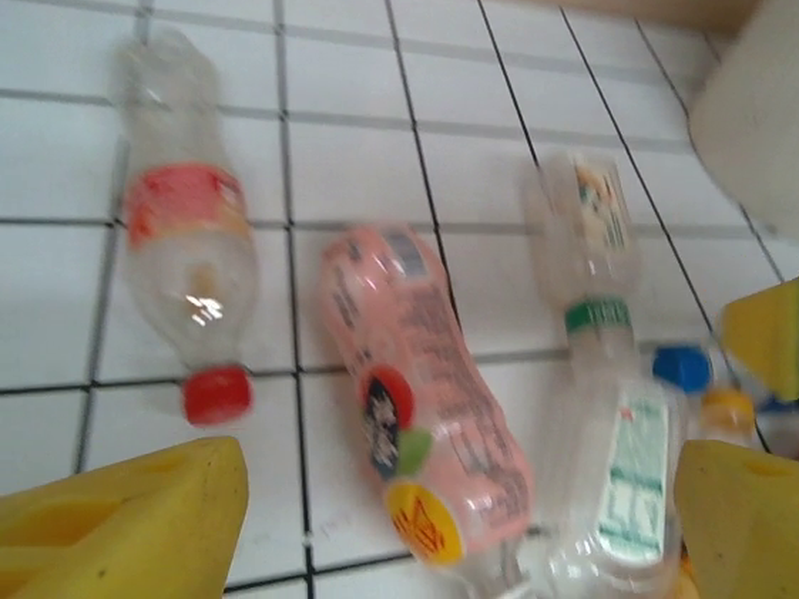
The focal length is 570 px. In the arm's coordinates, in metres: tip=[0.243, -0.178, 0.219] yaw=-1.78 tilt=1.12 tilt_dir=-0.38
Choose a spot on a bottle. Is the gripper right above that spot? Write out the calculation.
Bottle: at (191, 256)
Where the gripper would land: (312, 592)
Error right in the picture ~ -0.083 m
Error up in the picture ~ 0.134 m
Picture right, in the arm's axes = (cos(yaw), sin(yaw)) = (cos(-1.78), sin(-1.78)) = (-0.208, -0.978)
Picture up, in the arm's axes = (-sin(yaw), cos(yaw)) = (0.978, -0.208)
Move = error right * picture right + error up * picture up = -0.083 * (-0.208, -0.978) + 0.134 * (0.978, -0.208) = (0.148, 0.053) m
New position = tip + move = (0.243, -0.178) + (0.148, 0.053) = (0.391, -0.125) m
Distance to move = sqrt(0.148**2 + 0.053**2) = 0.157 m
Lined up (within 0.02 m)? 0.157 >= 0.02, so no
